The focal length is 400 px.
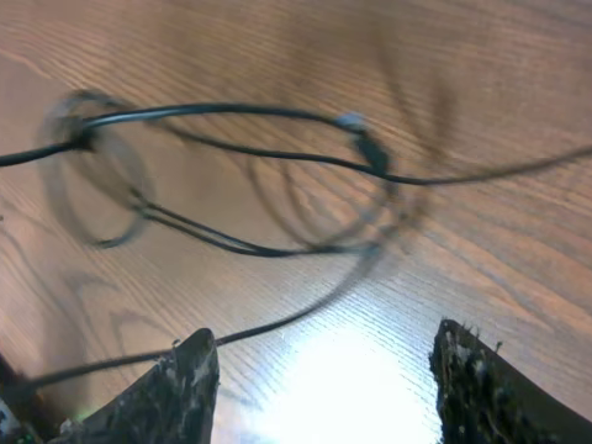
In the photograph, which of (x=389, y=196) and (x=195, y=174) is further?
(x=195, y=174)

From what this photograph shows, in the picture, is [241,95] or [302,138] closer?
[302,138]

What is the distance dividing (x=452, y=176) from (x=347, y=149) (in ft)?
0.299

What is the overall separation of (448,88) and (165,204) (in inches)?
12.09

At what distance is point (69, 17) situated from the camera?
572 mm

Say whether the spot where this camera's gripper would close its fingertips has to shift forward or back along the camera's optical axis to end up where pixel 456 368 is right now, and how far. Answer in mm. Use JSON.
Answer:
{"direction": "back", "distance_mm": 17}

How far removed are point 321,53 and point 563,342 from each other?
0.983 feet

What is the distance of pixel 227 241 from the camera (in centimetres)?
39.7

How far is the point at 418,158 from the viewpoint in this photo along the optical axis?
311 mm

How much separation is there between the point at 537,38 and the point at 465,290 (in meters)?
0.188

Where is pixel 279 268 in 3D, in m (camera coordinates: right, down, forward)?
(-0.015, 0.042, 0.365)

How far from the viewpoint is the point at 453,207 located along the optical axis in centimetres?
29.5

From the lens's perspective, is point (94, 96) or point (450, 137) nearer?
point (450, 137)

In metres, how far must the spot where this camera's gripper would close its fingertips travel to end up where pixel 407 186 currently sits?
0.242

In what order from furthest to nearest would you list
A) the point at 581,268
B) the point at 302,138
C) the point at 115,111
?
the point at 115,111, the point at 302,138, the point at 581,268

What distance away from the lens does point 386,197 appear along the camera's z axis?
32.1cm

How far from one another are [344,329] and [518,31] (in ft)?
0.865

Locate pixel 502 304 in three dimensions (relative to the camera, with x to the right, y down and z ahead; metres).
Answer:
(0.145, 0.057, 0.272)

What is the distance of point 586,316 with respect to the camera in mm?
248

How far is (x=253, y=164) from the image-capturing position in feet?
1.280

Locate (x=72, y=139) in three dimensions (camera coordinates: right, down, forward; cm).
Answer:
(-29.6, -10.9, 54.1)

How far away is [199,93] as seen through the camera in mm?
434

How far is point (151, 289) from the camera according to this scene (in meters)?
0.444

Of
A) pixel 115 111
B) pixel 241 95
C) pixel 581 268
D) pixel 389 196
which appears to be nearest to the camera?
pixel 581 268

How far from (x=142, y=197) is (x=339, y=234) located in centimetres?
24.9

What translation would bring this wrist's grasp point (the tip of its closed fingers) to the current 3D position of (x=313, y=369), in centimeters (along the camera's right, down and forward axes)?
(1.1, 9.1, 24.5)

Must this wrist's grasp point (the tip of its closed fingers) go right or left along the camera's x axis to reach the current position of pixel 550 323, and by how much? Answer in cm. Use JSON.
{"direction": "right", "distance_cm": 16.5}
